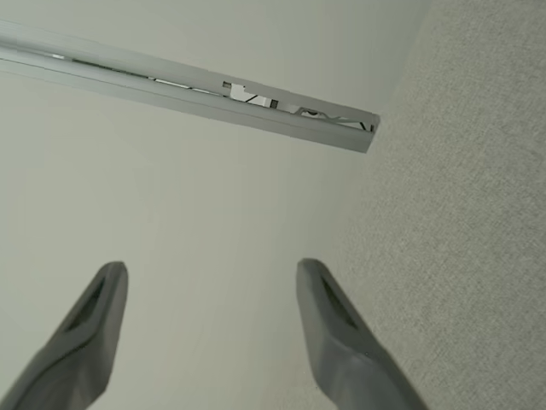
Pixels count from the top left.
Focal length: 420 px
depth of the spot at column 479, row 63 (millimeters) ... 282
the spot at column 207, row 123 distance from viewpoint (millimeters) ... 689
distance from camera to the spot at column 136, row 132 (millimeters) ... 683
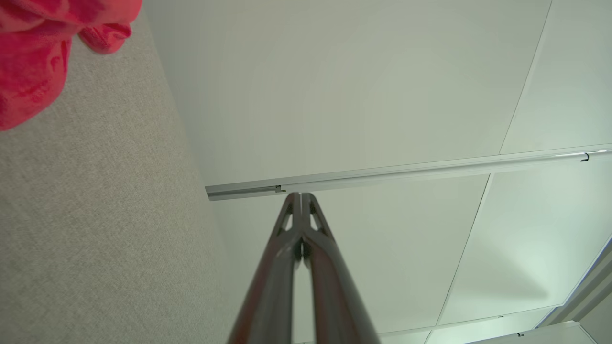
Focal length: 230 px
depth of the spot at column 403, row 209 (millimeters) ... 895
the spot at column 53, row 67 distance from viewpoint (millimeters) ... 135
distance from camera to the spot at column 181, row 65 (millimeters) ... 557
